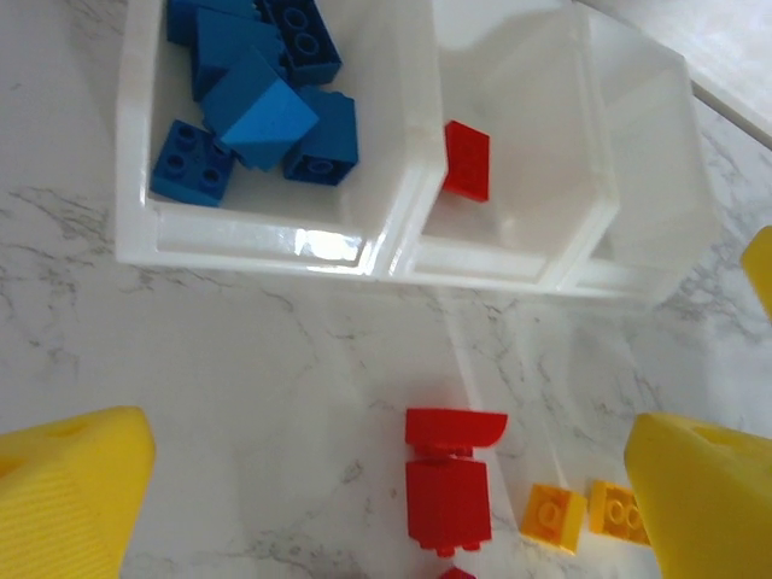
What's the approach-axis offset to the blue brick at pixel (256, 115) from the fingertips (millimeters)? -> The remaining forward travel before the fingers are even with the blue brick at pixel (256, 115) is 152 mm.
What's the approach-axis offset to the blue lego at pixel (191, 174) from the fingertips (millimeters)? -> The remaining forward travel before the fingers are even with the blue lego at pixel (191, 174) is 144 mm.
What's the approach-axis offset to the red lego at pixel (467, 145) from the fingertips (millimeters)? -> The remaining forward travel before the fingers are even with the red lego at pixel (467, 145) is 236 mm.
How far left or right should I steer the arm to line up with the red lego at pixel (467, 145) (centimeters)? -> Compared with the fingertips, the red lego at pixel (467, 145) sits off to the side by 4.7 cm to the right.
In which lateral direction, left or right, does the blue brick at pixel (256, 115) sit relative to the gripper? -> Relative to the gripper, the blue brick at pixel (256, 115) is on the left.
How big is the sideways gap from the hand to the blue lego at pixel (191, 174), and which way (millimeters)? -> The left-right offset of the blue lego at pixel (191, 174) with respect to the end effector is 92 mm to the left.
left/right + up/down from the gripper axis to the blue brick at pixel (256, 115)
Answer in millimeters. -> Aligning the claw with the blue brick at pixel (256, 115) in the gripper's frame takes 61 mm to the left and 36 mm up.
